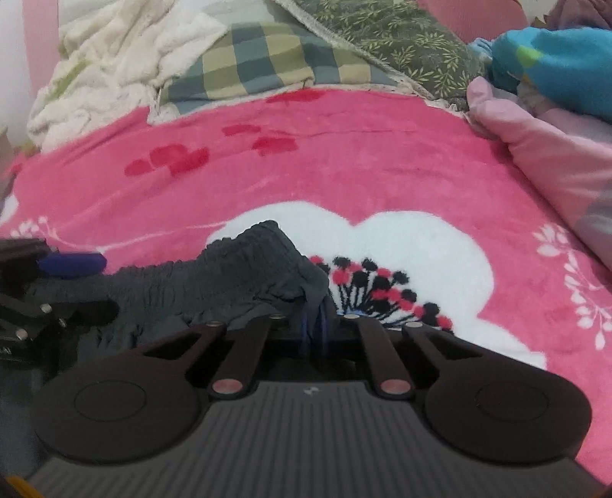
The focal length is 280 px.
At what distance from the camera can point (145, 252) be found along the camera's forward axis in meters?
0.198

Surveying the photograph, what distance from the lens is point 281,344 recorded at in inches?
3.26

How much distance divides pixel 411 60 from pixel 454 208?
1.082ft

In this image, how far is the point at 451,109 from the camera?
15.38 inches

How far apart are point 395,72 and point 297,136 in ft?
0.853

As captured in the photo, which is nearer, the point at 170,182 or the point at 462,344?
the point at 462,344

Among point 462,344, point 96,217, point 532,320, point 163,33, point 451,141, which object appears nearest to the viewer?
point 462,344

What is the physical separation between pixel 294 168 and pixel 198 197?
0.308 feet

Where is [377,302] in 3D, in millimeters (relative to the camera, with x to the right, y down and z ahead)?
(42, 42, 176)

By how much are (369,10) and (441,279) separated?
1.661ft

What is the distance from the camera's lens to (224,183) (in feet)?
0.824

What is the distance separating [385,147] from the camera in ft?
0.972

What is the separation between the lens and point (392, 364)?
2.52 inches

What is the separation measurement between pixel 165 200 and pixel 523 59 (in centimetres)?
51.8

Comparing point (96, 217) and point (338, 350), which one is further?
point (96, 217)

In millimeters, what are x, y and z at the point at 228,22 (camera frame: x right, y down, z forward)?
(-181, -457, 466)

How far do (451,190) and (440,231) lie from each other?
2.41 inches

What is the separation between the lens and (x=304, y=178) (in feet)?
0.844

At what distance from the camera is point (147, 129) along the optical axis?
0.326 m

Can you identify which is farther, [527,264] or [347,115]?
[347,115]

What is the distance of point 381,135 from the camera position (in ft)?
1.030

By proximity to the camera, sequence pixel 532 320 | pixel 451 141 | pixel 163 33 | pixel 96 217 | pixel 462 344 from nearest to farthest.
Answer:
pixel 462 344
pixel 532 320
pixel 96 217
pixel 451 141
pixel 163 33

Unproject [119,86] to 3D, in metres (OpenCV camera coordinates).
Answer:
(-0.313, -0.242, 0.335)
